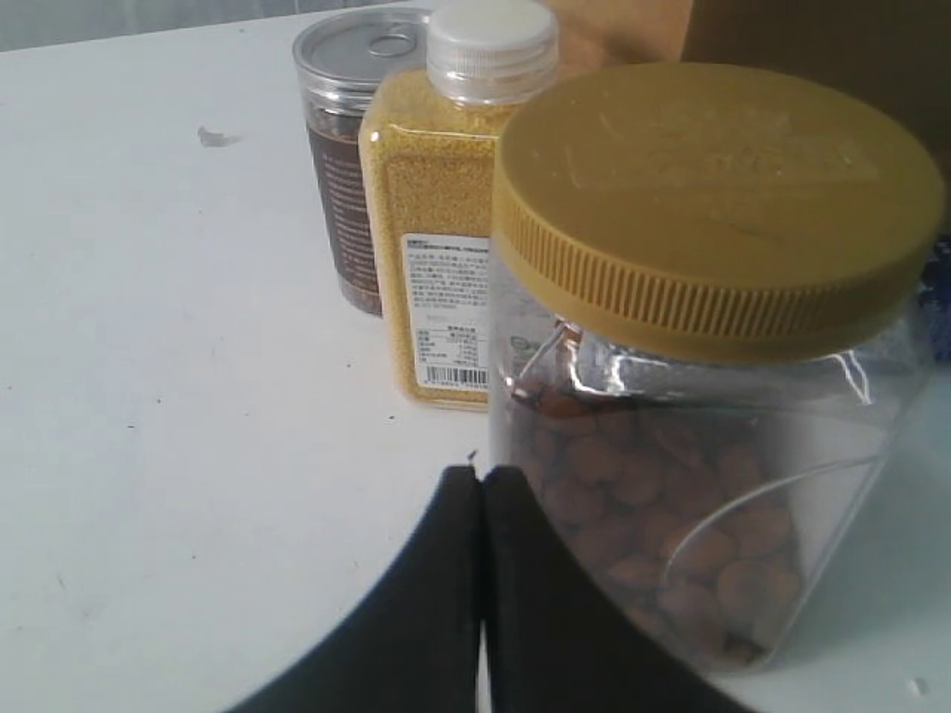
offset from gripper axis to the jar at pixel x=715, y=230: 4.2 centimeters to the right, 4.1 centimeters up
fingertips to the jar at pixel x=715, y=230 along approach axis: 3.0 centimeters
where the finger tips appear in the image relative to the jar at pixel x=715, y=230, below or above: below
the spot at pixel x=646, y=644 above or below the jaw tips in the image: below
